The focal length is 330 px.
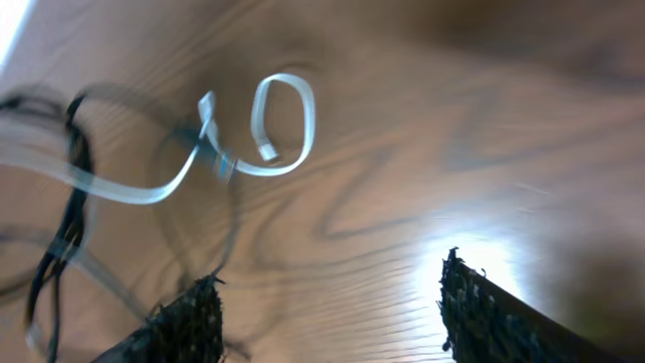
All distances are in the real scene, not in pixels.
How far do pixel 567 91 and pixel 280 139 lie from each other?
0.24 m

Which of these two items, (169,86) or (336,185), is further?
(169,86)

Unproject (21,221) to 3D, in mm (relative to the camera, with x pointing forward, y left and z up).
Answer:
(733, 674, -94)

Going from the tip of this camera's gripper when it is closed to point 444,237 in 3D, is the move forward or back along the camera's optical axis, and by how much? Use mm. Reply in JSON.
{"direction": "forward", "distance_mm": 166}

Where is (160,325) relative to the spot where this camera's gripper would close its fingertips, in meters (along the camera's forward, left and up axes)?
(-0.027, 0.033, 0.004)

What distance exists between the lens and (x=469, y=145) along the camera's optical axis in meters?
0.24

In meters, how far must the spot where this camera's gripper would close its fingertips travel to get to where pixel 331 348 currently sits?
0.28

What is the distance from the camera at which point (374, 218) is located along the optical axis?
11.45 inches

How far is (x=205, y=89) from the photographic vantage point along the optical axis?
1.248 feet

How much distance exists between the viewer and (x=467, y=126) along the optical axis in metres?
0.24

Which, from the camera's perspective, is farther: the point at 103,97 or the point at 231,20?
the point at 103,97

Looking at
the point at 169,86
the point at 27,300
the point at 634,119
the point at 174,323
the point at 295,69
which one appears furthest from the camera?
the point at 27,300

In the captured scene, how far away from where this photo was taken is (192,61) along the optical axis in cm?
38.4

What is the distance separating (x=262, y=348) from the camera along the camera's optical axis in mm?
384

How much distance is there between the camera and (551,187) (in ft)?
0.72

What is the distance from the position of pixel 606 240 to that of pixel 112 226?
61.3cm

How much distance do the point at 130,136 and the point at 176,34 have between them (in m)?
0.17

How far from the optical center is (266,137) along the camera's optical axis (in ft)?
1.12

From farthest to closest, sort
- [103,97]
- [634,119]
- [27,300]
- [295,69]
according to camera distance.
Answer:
[27,300] → [103,97] → [295,69] → [634,119]

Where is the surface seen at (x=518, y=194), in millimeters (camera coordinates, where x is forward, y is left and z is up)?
(231, -141, -10)

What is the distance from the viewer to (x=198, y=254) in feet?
1.39

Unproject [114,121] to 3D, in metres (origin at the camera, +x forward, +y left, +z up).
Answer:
(0.487, 0.308, 0.088)

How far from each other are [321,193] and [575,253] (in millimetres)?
200

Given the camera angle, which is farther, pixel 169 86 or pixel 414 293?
pixel 169 86

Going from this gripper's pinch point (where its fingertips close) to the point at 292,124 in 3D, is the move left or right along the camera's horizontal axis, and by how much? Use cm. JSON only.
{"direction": "left", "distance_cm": 2.6}

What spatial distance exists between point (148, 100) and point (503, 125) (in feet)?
1.38

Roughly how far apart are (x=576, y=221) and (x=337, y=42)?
22.7 cm
